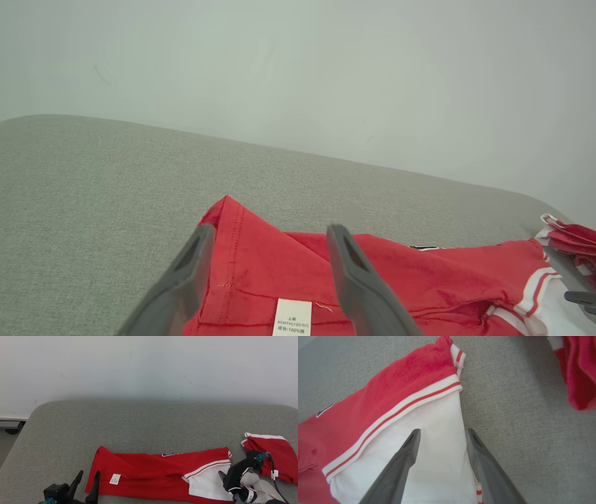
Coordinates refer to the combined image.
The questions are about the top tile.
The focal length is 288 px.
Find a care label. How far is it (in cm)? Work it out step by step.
Location: (291, 320)
Edges: (275, 318), (310, 322)
Apparent size = √((310 − 275)² + (322 − 318)²) = 35 px
Real size ≈ 2.5 cm
Distance from the camera = focal length × real size / apparent size = 288 × 2.5 / 35 = 20.6 cm
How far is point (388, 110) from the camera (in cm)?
61.6
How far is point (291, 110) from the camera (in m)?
0.597
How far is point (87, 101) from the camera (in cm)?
55.3
